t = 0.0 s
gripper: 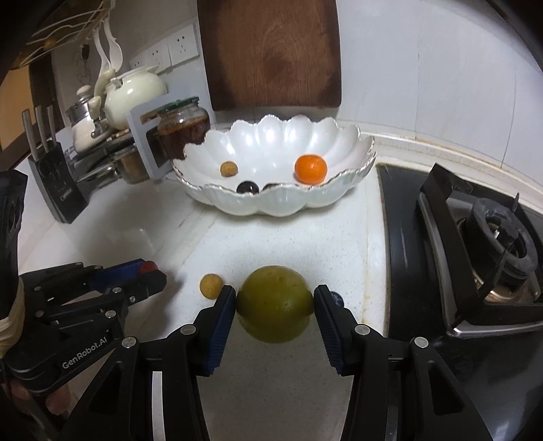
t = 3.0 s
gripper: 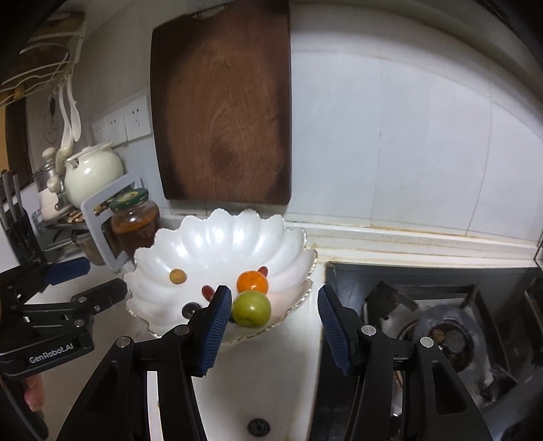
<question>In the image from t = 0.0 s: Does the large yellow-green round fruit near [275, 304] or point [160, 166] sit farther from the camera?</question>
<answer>point [160, 166]</answer>
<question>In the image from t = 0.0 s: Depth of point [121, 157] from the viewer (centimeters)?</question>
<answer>34.2</answer>
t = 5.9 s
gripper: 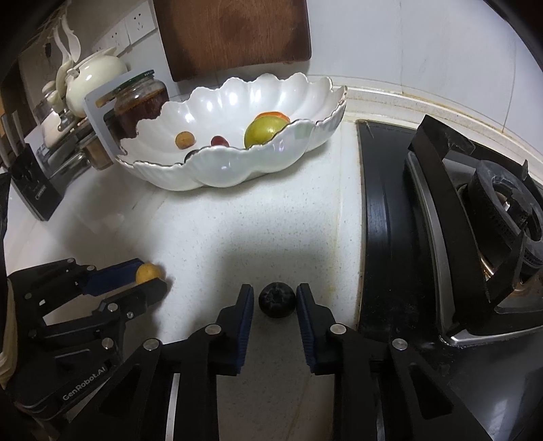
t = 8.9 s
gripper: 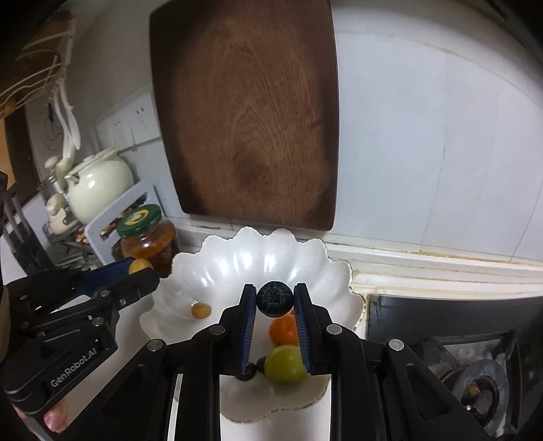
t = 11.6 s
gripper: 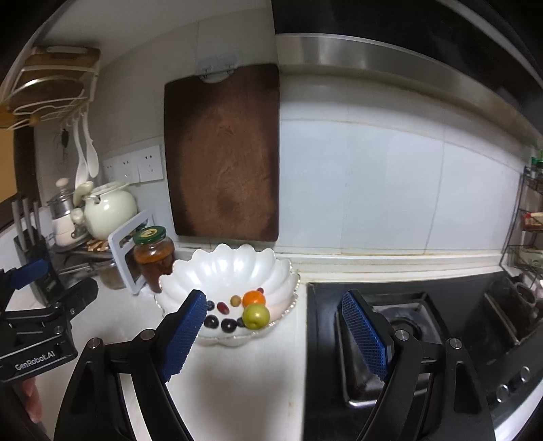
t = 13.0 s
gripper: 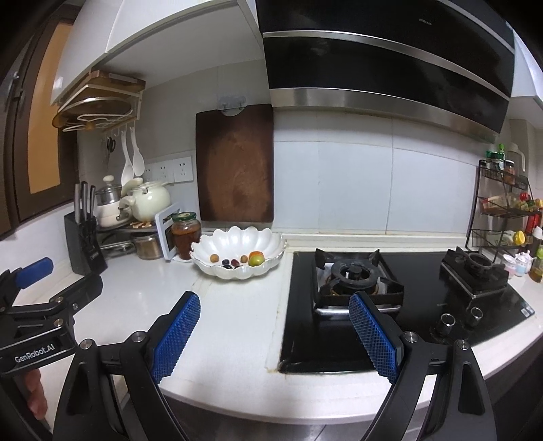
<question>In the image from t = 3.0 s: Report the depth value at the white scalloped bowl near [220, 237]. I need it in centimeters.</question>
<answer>39.2</answer>
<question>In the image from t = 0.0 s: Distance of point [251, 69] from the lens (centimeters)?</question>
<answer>30.0</answer>
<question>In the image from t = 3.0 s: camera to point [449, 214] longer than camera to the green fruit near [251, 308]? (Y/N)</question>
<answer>Y.</answer>
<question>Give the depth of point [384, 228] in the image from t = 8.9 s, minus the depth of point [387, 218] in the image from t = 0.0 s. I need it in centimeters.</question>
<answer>6.3</answer>
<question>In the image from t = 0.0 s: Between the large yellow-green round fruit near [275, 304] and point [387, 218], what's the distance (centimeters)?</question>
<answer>19.0</answer>
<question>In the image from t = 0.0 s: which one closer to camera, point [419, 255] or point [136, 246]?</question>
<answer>point [419, 255]</answer>
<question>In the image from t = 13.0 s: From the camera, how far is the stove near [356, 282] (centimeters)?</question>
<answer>43.1</answer>
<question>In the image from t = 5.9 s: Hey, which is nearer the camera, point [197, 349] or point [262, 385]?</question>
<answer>point [197, 349]</answer>
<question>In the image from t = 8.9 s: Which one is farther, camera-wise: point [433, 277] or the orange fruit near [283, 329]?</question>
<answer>point [433, 277]</answer>
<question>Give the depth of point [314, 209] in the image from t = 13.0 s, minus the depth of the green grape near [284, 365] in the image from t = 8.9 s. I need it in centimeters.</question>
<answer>51.4</answer>
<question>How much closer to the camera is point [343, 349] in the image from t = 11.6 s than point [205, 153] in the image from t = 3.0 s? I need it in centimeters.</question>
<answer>6.3</answer>
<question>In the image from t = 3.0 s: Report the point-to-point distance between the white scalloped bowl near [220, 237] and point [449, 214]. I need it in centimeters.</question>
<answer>46.9</answer>
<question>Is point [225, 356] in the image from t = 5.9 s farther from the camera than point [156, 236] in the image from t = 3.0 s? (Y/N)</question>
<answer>N.</answer>
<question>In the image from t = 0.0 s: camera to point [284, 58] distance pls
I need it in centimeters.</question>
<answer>27.1</answer>
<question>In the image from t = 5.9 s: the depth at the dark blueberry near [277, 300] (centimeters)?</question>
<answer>11.6</answer>
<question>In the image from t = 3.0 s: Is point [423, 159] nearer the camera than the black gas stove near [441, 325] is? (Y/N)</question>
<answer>N.</answer>
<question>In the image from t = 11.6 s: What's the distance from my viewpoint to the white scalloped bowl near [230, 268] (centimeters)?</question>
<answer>49.8</answer>
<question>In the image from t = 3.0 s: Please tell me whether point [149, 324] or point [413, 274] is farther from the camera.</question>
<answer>point [413, 274]</answer>
